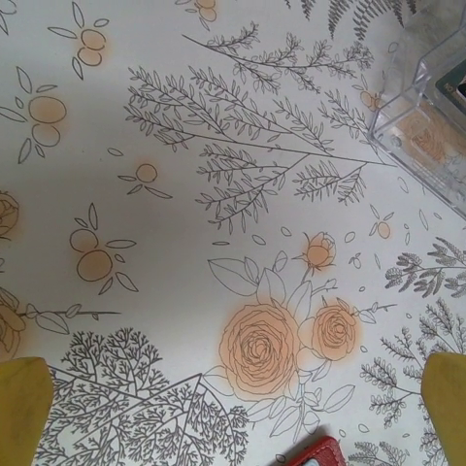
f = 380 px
The hand-frame displacement from the fingertips to the red card holder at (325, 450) is 4.0 centimetres to the right, 8.5 centimetres down and 3.7 centimetres forward.
